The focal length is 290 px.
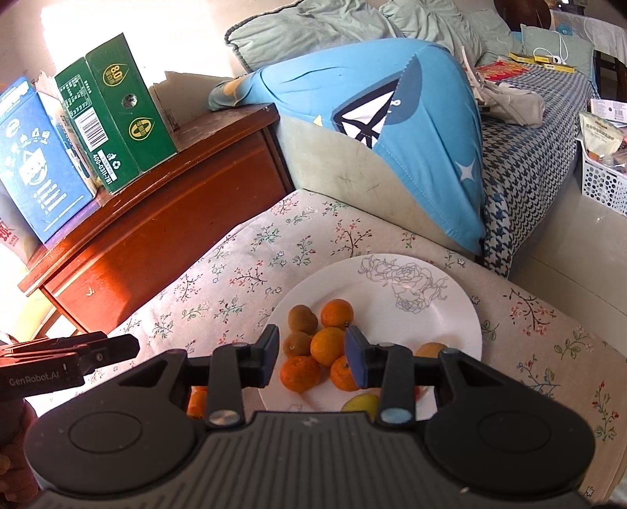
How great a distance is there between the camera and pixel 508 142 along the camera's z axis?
36.1cm

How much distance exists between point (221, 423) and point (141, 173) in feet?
1.232

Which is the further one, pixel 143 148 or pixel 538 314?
pixel 143 148

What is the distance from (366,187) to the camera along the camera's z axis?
0.353 meters

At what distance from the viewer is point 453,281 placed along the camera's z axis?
24.9cm

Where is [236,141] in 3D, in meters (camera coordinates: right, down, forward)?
(-0.109, -0.184, 0.405)

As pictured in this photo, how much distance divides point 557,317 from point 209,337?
1.225 feet

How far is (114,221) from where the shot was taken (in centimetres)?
34.5

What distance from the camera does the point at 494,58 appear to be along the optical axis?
2.848 feet

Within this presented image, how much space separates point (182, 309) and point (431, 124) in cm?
37.7

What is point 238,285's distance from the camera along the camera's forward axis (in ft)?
1.236

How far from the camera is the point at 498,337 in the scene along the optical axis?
0.208 meters

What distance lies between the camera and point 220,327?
333 mm

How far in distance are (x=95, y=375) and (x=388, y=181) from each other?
48.8cm

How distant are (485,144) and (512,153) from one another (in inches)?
2.15

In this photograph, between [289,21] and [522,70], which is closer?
[289,21]

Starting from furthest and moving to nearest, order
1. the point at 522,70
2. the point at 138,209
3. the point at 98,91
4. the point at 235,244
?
the point at 522,70 > the point at 235,244 > the point at 138,209 > the point at 98,91

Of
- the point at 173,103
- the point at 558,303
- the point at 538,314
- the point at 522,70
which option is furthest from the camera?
the point at 522,70

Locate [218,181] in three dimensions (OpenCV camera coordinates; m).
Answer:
(-0.139, -0.125, 0.419)

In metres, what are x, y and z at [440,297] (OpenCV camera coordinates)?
(0.121, 0.031, 0.248)

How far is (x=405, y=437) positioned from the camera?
4.9 cm

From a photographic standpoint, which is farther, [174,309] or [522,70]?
[522,70]

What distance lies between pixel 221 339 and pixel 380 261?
19.9 cm
